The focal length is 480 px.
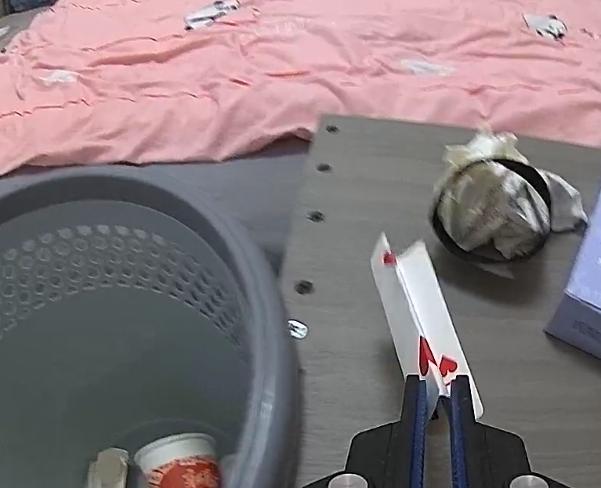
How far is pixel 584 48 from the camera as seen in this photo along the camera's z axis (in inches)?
25.56

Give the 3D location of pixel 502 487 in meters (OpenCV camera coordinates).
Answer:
(0.032, 0.041, 0.068)

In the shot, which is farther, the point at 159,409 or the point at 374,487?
the point at 159,409

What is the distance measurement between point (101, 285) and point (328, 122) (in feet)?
0.626

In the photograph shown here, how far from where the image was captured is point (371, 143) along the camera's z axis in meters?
0.307

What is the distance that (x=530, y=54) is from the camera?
24.31 inches

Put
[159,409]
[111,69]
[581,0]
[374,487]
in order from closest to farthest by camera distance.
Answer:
[374,487] → [159,409] → [111,69] → [581,0]

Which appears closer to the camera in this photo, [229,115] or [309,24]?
[229,115]

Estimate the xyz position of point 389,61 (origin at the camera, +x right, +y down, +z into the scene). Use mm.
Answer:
(104, -237, 588)

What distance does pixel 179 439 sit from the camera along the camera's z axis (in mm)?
351

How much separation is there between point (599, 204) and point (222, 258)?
194 millimetres

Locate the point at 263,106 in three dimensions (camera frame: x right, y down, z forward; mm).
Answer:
(-46, -150, 519)

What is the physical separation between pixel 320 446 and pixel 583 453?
4.33 inches

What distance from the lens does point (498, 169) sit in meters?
0.223

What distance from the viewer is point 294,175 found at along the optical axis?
48.7cm

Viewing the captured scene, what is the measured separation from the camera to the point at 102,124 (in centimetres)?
54.8

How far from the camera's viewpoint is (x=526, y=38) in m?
0.655

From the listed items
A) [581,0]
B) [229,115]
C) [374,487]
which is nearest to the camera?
[374,487]

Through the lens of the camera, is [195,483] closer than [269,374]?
No

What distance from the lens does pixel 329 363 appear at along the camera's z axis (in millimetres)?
203

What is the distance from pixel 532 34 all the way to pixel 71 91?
710 mm

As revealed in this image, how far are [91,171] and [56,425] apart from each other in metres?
0.217

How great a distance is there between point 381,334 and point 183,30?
2.201 ft
